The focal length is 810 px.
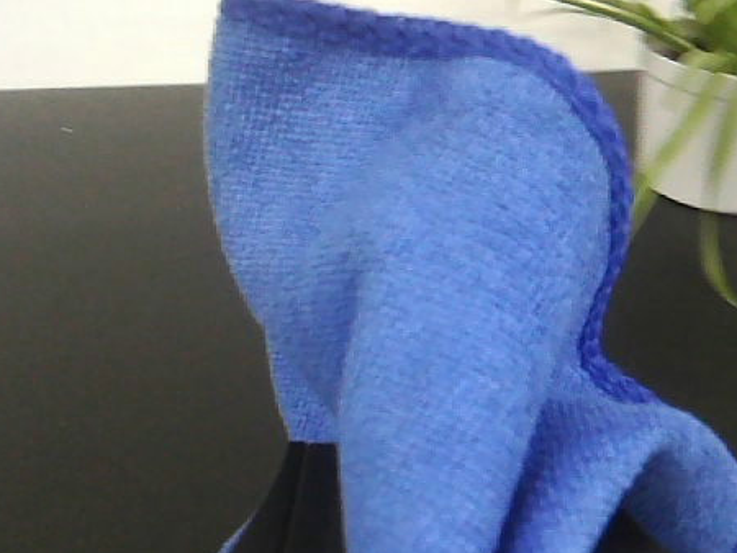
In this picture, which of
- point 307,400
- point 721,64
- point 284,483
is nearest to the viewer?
point 284,483

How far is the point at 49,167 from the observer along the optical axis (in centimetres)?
78.2

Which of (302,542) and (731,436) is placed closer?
(302,542)

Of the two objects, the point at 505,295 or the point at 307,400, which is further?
the point at 307,400

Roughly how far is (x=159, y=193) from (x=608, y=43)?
0.607 meters

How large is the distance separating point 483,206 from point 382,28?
0.028 meters

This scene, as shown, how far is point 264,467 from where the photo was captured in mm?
460

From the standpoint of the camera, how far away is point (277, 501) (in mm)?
99

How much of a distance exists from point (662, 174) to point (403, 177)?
2.175 ft

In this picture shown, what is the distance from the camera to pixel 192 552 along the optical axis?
415mm

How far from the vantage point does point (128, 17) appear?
36.35 inches

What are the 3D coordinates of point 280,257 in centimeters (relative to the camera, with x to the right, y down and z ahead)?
(-1.2, -0.3, 11.5)

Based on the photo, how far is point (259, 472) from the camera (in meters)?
0.457

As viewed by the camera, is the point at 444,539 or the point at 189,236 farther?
the point at 189,236

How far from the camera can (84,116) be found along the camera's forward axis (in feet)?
2.896

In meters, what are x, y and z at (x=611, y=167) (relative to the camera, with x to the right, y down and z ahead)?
(0.032, -0.015, 0.106)

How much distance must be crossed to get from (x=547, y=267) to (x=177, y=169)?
0.724m

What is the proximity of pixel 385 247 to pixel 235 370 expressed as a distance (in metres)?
0.447

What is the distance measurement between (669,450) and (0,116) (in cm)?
90.6

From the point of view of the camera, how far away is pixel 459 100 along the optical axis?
0.336 ft

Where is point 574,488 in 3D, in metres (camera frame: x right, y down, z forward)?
(0.022, 0.023, 0.087)

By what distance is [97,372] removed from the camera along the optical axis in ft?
1.731

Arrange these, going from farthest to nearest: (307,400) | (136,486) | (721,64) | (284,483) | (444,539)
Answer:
(721,64) → (136,486) → (307,400) → (284,483) → (444,539)
